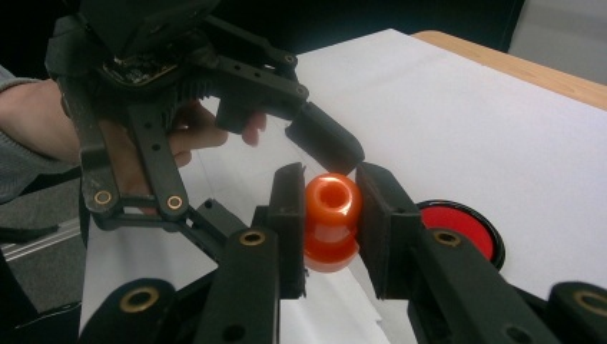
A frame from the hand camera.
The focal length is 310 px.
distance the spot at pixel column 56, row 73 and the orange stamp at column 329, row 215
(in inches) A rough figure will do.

4 in

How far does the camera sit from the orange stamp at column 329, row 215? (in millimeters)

86 mm

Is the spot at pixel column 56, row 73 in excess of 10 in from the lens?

nope

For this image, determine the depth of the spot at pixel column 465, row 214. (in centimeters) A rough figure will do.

22 cm

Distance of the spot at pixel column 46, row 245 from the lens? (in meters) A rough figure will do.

1.18 m

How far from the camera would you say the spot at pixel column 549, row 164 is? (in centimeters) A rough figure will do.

27 cm

